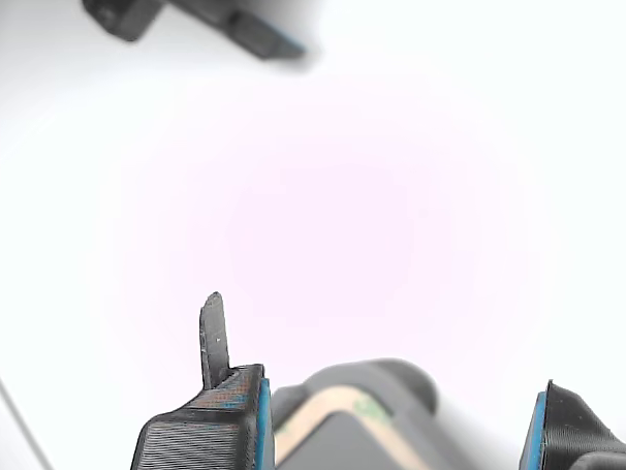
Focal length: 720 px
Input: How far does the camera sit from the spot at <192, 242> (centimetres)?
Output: Looks like 41.8 cm.
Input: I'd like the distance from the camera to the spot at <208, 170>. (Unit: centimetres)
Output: The spot at <208, 170> sits about 41.9 cm away.
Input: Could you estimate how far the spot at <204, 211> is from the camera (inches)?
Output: Approximately 16.4 in.
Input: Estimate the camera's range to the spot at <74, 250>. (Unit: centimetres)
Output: Maybe 46.1 cm.
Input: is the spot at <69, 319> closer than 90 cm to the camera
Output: Yes
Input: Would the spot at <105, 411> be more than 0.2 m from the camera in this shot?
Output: Yes
